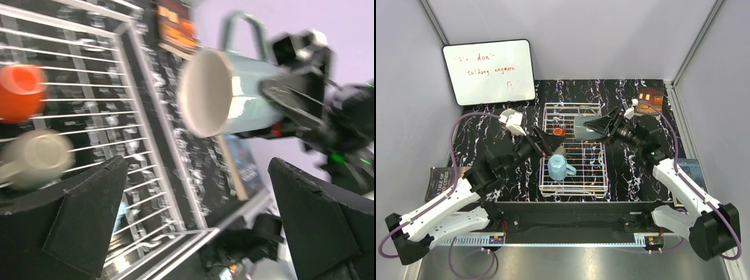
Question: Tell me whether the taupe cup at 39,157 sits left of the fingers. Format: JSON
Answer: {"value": true}

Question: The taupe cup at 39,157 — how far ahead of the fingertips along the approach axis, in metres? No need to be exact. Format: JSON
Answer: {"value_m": 0.07}

